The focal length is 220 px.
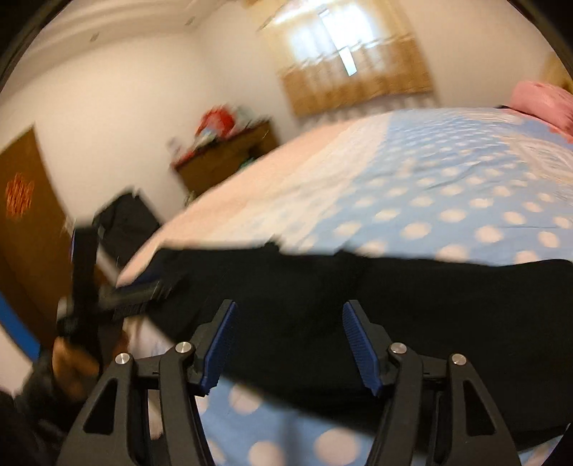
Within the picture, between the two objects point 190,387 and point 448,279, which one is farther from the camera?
point 448,279

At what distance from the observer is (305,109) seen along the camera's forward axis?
6.771 feet

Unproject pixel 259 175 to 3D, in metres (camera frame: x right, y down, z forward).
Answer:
(-0.100, -0.237, 0.702)

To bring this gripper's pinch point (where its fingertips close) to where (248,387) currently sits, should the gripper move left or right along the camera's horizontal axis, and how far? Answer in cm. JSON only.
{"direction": "left", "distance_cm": 3.6}

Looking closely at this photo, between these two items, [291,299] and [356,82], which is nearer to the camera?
[291,299]

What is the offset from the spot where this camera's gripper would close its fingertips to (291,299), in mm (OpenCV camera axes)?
(1, 11, 68)

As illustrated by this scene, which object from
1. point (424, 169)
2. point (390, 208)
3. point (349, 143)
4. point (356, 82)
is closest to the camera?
point (390, 208)

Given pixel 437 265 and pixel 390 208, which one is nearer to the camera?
pixel 437 265

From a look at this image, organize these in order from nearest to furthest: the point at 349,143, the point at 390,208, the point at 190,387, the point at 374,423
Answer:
the point at 190,387
the point at 374,423
the point at 390,208
the point at 349,143

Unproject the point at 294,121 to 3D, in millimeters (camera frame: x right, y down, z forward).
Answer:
(58, -1461, 2281)

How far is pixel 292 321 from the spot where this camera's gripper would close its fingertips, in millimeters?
56

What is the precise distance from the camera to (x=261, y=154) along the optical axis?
2352 millimetres

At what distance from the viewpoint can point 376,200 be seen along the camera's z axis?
302 millimetres

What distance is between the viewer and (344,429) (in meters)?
0.107

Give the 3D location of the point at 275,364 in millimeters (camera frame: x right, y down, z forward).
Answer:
(-11, 93, 156)

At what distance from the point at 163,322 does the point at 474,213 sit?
41.2cm

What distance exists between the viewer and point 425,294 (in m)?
0.145

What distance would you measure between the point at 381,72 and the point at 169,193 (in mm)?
2434

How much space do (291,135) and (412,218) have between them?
2550 mm

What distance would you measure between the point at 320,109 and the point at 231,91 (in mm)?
1279

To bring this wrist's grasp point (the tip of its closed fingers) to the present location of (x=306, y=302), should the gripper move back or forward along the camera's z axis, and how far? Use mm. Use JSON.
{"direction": "forward", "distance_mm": 59}

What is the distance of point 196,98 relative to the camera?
2076 mm

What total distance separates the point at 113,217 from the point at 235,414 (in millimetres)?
2042

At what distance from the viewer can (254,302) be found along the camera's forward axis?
0.212 metres

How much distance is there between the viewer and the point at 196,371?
64 mm

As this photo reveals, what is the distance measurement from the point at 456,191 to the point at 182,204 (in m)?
2.387

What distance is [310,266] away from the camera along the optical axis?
0.218m
